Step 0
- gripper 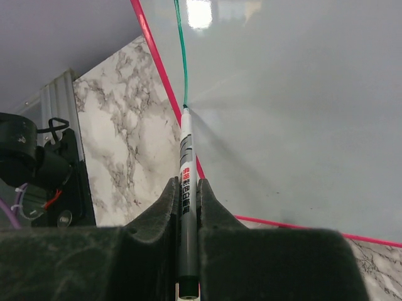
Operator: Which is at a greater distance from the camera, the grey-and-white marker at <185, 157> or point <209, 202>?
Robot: My answer is the grey-and-white marker at <185, 157>.
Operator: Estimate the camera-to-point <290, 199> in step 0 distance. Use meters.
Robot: I'd estimate 0.227 m.
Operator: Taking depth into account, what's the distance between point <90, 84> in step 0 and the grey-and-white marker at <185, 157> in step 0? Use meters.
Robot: Estimated: 0.475 m.
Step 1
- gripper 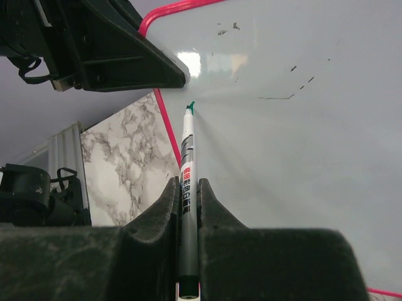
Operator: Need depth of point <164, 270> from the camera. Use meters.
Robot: Its depth is about 0.069 m.
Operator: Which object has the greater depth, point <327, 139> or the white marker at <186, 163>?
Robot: Point <327, 139> is the more distant one.
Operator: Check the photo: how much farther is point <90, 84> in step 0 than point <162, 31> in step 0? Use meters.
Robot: About 0.378 m further away.
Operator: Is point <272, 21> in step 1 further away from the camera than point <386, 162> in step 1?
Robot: no
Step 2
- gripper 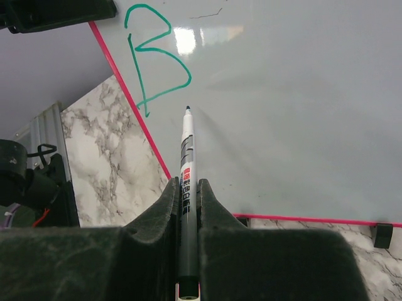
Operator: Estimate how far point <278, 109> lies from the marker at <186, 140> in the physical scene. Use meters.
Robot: About 0.086 m apart.
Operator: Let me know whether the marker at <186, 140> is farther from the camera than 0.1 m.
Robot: yes
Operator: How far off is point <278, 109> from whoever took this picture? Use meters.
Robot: It's about 0.200 m away.
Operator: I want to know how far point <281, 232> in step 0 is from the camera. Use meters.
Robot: Its depth is about 0.034 m.
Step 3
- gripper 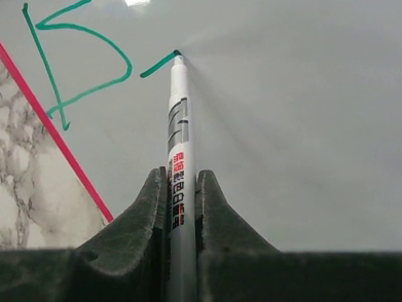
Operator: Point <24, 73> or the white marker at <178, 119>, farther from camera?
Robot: That's point <24, 73>.
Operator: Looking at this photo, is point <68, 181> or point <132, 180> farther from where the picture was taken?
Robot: Point <68, 181>, I'd say.
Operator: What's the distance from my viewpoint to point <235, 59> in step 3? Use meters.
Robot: The camera is 0.191 m from point <235, 59> in step 3.
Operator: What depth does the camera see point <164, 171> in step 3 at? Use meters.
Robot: It's about 0.148 m away.
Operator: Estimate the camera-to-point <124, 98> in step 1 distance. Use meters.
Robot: Roughly 0.659 m from the viewpoint.
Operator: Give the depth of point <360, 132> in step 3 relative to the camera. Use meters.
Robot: I'd estimate 0.203 m.
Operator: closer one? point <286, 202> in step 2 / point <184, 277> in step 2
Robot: Point <184, 277> in step 2 is nearer.
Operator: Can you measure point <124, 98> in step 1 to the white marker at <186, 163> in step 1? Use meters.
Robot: The distance is about 0.569 m.
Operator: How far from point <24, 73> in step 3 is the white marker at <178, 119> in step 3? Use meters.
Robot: It's about 0.114 m.
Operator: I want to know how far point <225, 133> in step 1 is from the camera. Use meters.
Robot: The depth is 0.208 m.
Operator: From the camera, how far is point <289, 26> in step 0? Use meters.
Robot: Maybe 0.130 m.
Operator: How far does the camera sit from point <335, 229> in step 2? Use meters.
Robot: Looks like 0.278 m.
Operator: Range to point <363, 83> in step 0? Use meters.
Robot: It's roughly 0.136 m from the lens.
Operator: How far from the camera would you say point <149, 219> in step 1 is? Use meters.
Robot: About 0.086 m from the camera.
